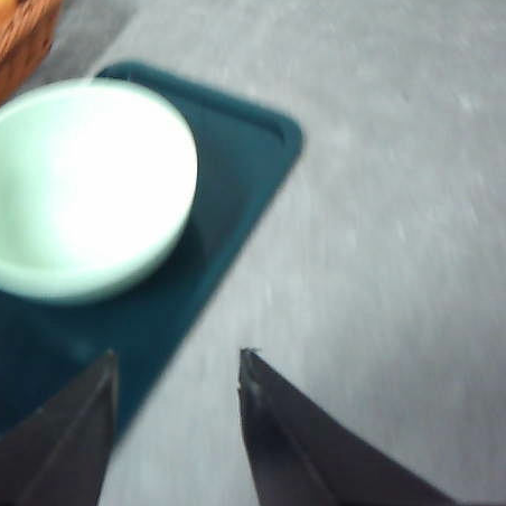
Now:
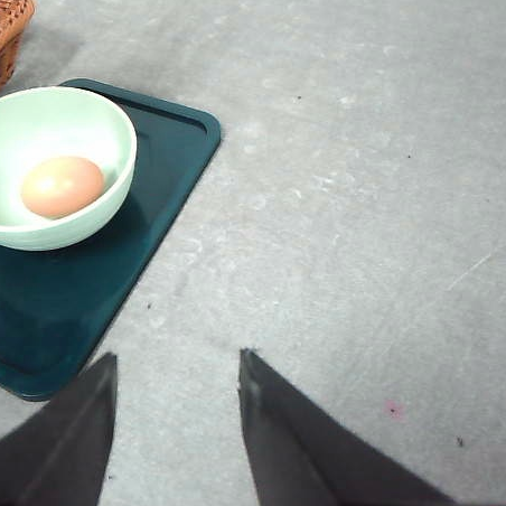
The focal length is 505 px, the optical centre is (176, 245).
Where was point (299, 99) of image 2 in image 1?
[406, 98]
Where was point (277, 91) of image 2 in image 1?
[376, 85]
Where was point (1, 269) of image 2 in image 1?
[26, 308]
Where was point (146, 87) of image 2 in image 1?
[210, 74]
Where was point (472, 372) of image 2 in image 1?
out of view
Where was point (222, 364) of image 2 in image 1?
hidden
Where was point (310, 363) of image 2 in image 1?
hidden
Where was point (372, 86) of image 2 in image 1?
[502, 84]
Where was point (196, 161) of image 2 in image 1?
[269, 180]
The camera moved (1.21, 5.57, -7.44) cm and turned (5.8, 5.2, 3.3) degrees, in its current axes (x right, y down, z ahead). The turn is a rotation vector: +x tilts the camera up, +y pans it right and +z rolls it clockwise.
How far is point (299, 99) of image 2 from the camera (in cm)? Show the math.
In image 1: (406, 98)
Lens distortion: small
Without the rotation = (406, 98) rotated by (-5.8, -5.2, -3.3) degrees = (341, 145)
Parallax in y = 145 - 99 = 46 px
Pixels from centre = 145 - 245 = -100 px
Depth = (focal length * move down - pixels from centre * move ahead) / parallax = (505 * 5.57 - (-100) * (-7.44)) / 46 = (2812.85 - 744) / 46 = 2068.85 / 46 = 45.0 cm
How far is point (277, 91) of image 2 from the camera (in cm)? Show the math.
In image 1: (376, 85)
Lens distortion: small
Without the rotation = (376, 85) rotated by (-5.8, -5.2, -3.3) degrees = (313, 134)
Parallax in y = 134 - 91 = 43 px
Pixels from centre = 134 - 245 = -111 px
Depth = (focal length * move down - pixels from centre * move ahead) / parallax = (505 * 5.57 - (-111) * (-7.44)) / 43 = (2812.85 - 825.84) / 43 = 1987.01 / 43 = 46.2 cm
